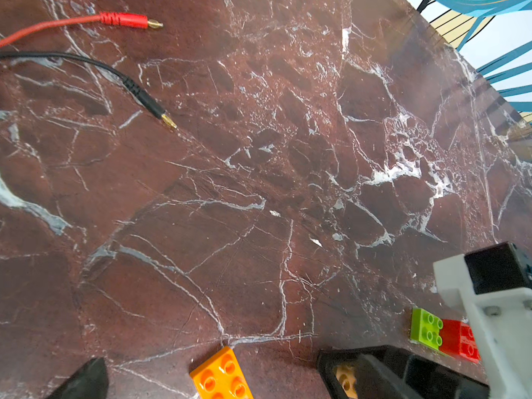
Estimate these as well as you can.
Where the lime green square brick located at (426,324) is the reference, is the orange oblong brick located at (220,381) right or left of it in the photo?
left
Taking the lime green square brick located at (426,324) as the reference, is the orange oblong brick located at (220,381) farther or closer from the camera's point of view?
closer
